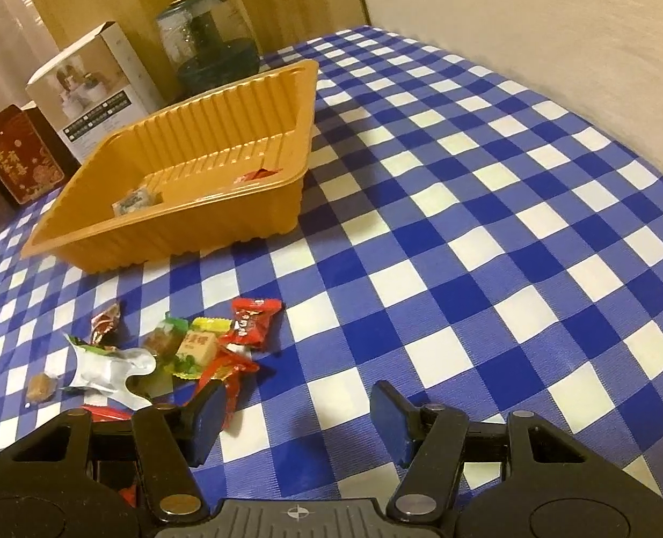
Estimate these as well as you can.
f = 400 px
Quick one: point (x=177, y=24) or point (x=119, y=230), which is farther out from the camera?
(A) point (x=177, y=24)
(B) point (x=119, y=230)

(A) point (x=177, y=24)

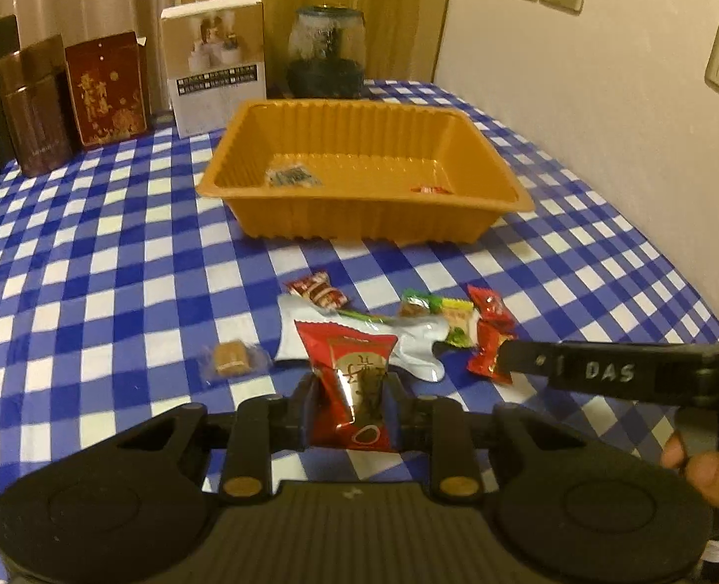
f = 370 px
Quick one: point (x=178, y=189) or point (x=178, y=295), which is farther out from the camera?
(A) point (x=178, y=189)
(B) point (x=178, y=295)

(A) point (x=178, y=189)

